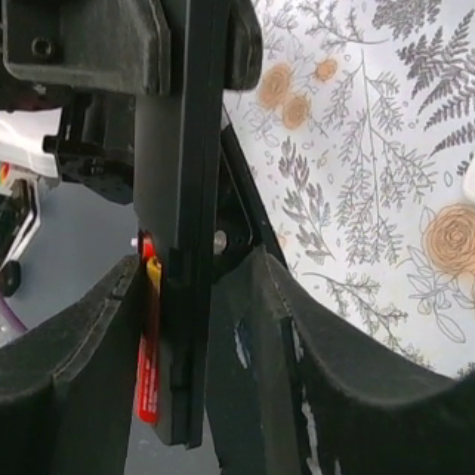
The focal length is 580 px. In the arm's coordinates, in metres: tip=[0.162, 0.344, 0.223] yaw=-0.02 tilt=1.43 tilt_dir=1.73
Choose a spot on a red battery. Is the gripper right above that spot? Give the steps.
Red battery: pixel (151, 341)
Spot straight below the gripper: (197, 266)
Error right in the picture: about -0.006 m
Error up in the picture: about -0.019 m
Picture right, in the arm's axes = (cos(yaw), sin(yaw)) = (cos(-0.02), sin(-0.02)) = (1.000, -0.020)
Picture up, in the arm's axes = (-sin(yaw), cos(yaw)) = (0.020, 1.000)
Move = error right * picture right + error up * picture up = -0.006 * (1.000, -0.020) + (-0.019) * (0.020, 1.000) = (-0.006, -0.019) m
Target = tip + move = (0.162, 0.344) + (-0.006, -0.019) = (0.156, 0.325) m
Distance to move = sqrt((-0.006)^2 + (-0.019)^2) = 0.01992 m
Lined up (within 0.02 m)? 0.01992 < 0.02, so yes
